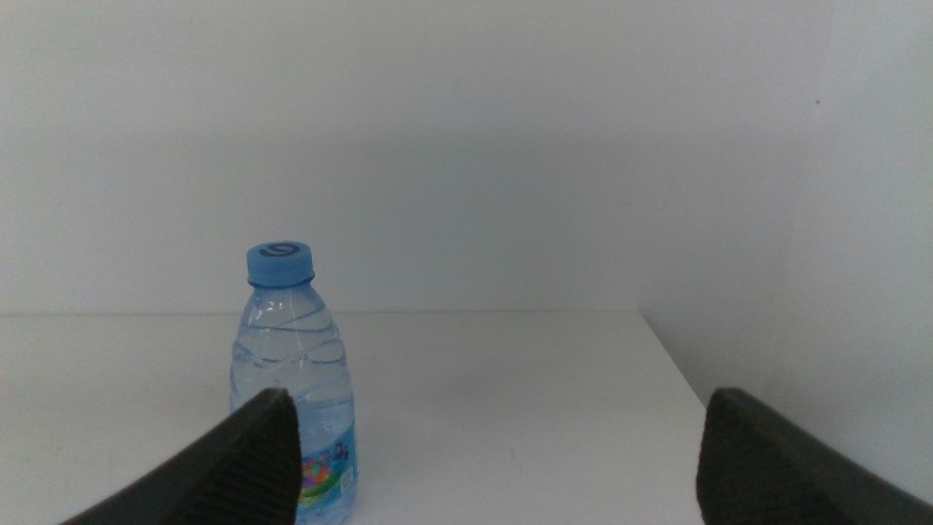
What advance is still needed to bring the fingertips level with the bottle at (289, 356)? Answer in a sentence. Projected onto the approach axis, the distance from the fingertips to the bottle at (289, 356) comes to 19cm.
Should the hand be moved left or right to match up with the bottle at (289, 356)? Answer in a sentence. In this image, the bottle at (289, 356) sits on the gripper's left.
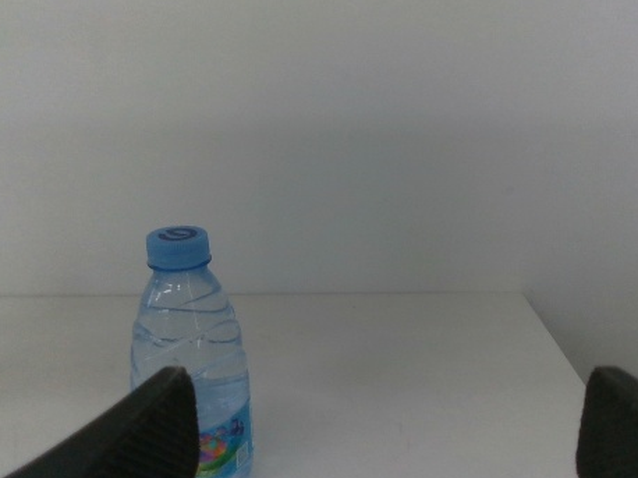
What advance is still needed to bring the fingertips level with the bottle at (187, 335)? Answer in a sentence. Projected onto the approach axis, the distance from the fingertips to the bottle at (187, 335) comes to 19cm.
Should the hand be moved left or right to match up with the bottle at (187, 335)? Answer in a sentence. In this image, the bottle at (187, 335) sits on the gripper's left.
